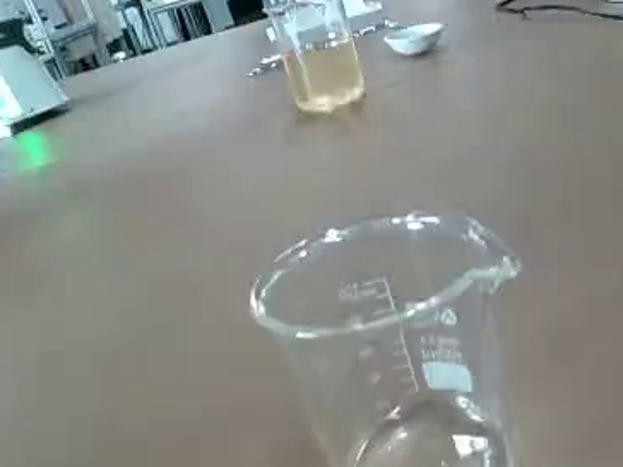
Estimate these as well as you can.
Give me the depth of the surface at (x=19, y=79).
Its depth is about 107.2 centimeters.
How far are the surface at (x=115, y=416) and the surface at (x=19, y=79) from each other?
Roughly 93.1 centimeters in a straight line.
Checking: how far is the surface at (x=59, y=442) from my camera right now?
Close to 26.7 centimeters.
Where along the depth axis is the surface at (x=350, y=94), counting from the camera?
About 63.3 centimeters from the camera.
Depth of the surface at (x=553, y=2) from the viewer?
The surface at (x=553, y=2) sits about 82.1 centimeters away.
Give the depth of the surface at (x=67, y=272) relative to the camera.
It's roughly 43.8 centimeters from the lens.
What's the 3D distance the surface at (x=59, y=442) to the surface at (x=67, y=272)?
About 18.8 centimeters apart.
